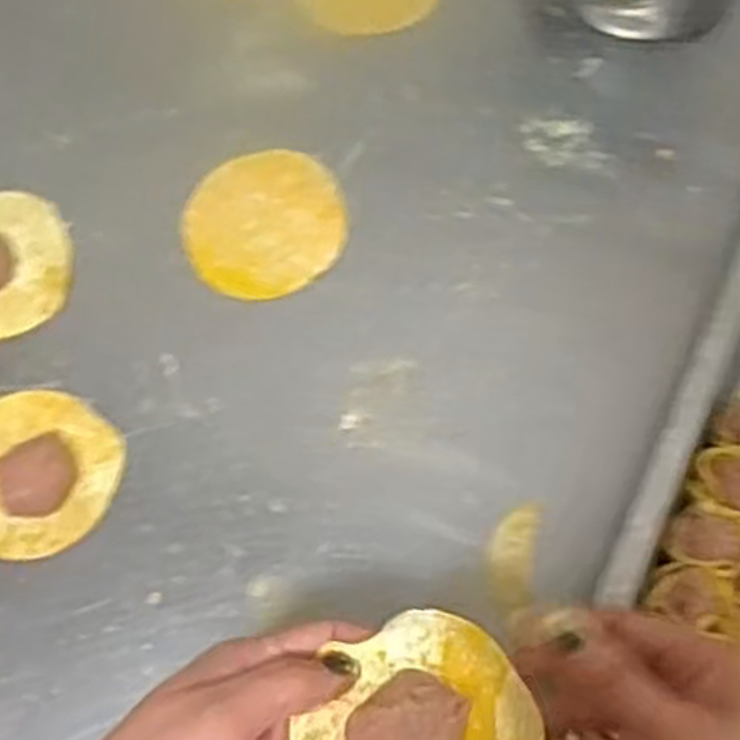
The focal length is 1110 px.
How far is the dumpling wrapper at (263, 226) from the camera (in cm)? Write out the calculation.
Edge pixels: (180, 226), (348, 226)
Actual size ≈ 8.8 cm
Apparent size = 348 − 180 = 168 px
Depth = focal length × actual size ÷ apparent size = 1110 × 8.8 ÷ 168 = 58.1 cm
